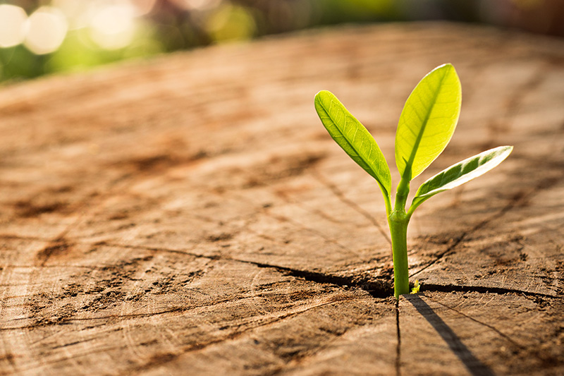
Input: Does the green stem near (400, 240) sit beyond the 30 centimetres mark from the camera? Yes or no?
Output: no
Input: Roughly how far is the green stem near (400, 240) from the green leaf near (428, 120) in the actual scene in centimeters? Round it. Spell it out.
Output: three centimetres
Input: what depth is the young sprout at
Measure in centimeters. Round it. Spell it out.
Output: twenty-one centimetres
